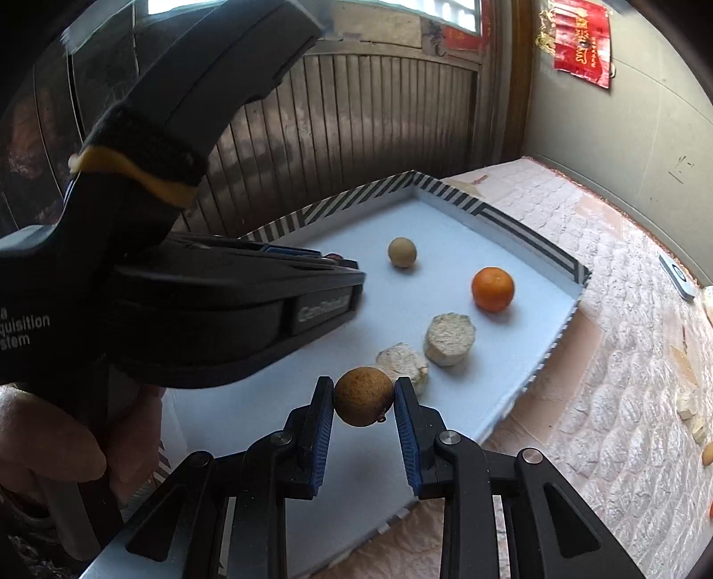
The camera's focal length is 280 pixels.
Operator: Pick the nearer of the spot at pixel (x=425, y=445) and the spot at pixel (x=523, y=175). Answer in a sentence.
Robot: The spot at pixel (x=425, y=445) is nearer.
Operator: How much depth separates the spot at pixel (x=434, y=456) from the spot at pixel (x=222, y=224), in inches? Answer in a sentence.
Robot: Depth difference is 9.4 inches.
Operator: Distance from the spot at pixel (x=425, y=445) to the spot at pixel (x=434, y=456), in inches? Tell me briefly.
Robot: Estimated: 0.2 inches.
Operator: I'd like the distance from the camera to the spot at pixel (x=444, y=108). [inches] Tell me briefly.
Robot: Approximately 16.3 inches.
